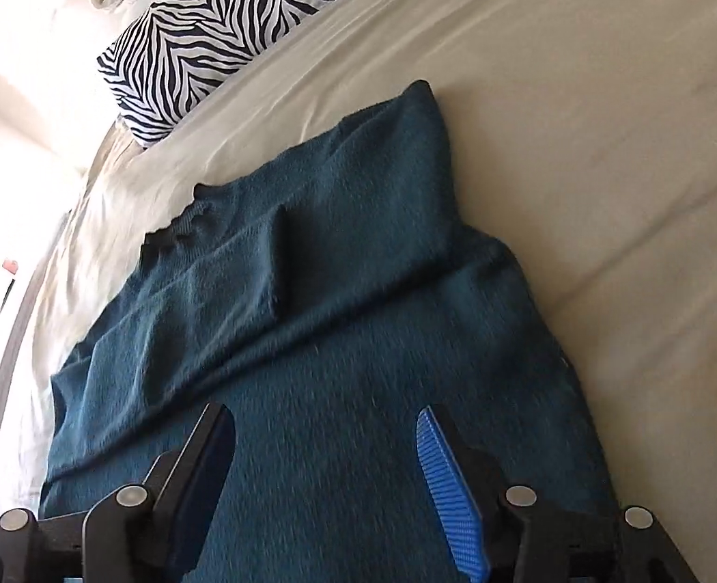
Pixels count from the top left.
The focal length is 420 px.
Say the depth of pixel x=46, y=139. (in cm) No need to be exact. 186 centimeters
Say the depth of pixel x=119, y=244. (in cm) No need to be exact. 54 centimeters
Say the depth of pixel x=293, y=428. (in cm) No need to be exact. 21 centimeters
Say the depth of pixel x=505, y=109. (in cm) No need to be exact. 24 centimeters
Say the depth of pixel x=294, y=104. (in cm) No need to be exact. 41 centimeters
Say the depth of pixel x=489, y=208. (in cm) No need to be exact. 21 centimeters
